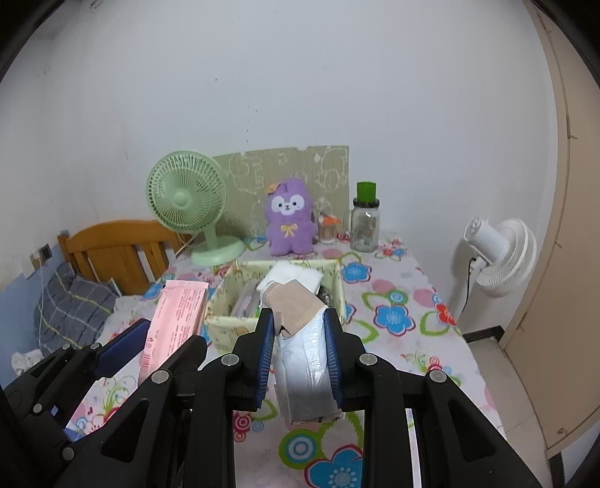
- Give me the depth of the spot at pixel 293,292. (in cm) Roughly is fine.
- 13 centimeters.
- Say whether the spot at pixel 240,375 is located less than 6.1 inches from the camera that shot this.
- Yes.
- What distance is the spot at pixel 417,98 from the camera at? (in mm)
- 517 millimeters.
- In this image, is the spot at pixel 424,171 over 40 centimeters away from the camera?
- Yes.
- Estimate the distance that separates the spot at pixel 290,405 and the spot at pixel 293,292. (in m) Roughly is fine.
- 0.06 meters.
